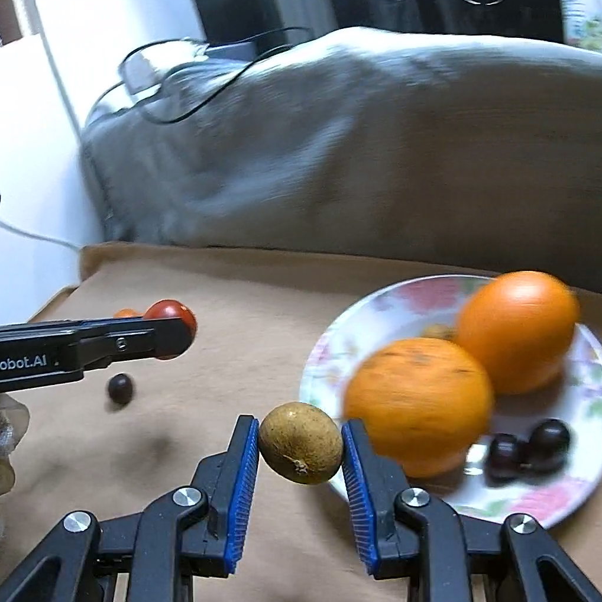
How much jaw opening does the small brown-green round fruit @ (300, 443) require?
Just about 2.8 cm.
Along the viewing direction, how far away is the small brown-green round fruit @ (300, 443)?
About 10.5 cm.
